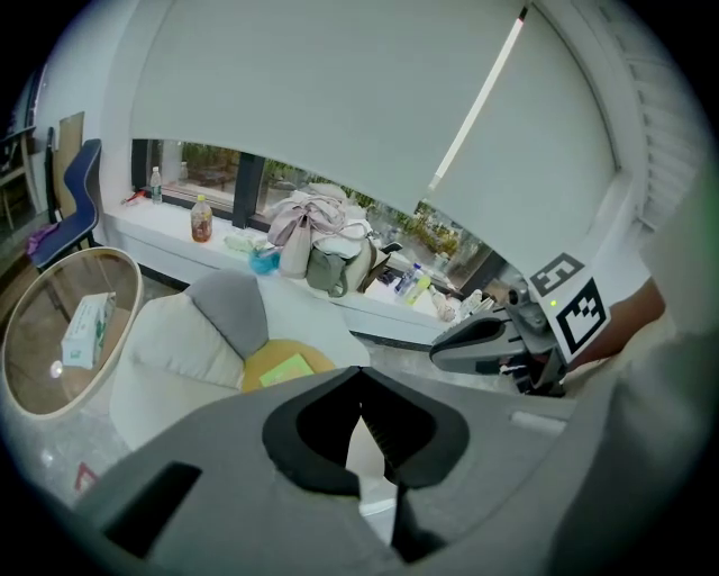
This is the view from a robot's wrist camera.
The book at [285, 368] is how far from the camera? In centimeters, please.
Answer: about 51 cm
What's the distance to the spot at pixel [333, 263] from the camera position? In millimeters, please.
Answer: about 616 mm
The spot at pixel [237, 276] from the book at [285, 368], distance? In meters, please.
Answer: about 0.37 m
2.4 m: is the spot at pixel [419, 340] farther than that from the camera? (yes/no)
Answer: no
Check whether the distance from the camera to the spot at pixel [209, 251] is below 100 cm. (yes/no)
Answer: yes
